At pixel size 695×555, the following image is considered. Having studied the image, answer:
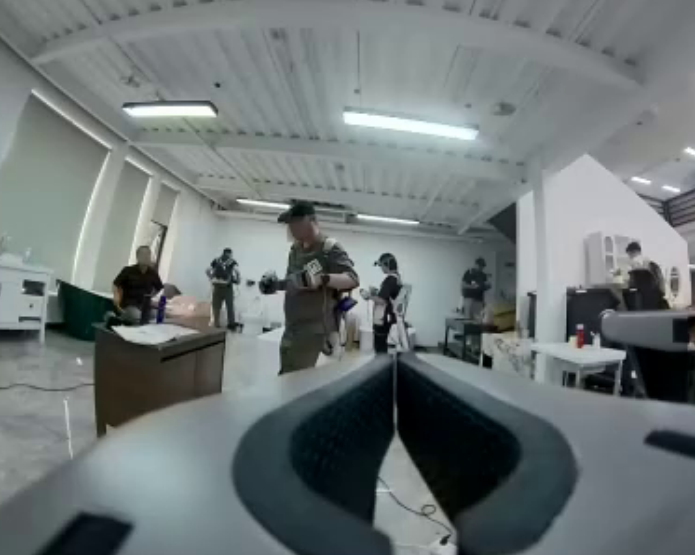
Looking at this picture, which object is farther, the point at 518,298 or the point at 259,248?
the point at 259,248

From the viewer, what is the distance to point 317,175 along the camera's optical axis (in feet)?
13.721

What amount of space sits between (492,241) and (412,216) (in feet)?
5.455

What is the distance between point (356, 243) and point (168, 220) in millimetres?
3484

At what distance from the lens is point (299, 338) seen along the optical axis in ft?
6.002

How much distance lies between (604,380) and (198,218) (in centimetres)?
626.8

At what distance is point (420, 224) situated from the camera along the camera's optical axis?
4.911m

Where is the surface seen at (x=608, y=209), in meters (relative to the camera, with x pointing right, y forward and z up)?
(3.885, 3.050, 0.846)

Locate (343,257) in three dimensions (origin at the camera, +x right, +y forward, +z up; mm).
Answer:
(-25, 1763, 120)

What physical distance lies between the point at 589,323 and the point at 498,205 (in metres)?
2.139

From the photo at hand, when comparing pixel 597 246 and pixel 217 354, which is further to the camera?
pixel 597 246

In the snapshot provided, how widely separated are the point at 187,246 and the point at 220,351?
12.680ft

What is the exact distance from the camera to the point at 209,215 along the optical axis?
5078mm

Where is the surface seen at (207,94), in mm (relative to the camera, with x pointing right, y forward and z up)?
(-1482, 2341, 1762)

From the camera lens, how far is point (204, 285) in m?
5.146

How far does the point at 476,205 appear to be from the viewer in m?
4.207

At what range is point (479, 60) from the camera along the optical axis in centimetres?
145.9

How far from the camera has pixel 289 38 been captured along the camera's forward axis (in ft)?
5.112

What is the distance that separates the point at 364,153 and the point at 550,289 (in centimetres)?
250.8

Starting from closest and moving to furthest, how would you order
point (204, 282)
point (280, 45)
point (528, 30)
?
point (528, 30) < point (280, 45) < point (204, 282)

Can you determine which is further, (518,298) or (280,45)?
(518,298)

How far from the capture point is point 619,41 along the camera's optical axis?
883mm

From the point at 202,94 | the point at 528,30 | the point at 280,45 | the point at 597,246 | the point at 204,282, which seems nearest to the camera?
the point at 528,30
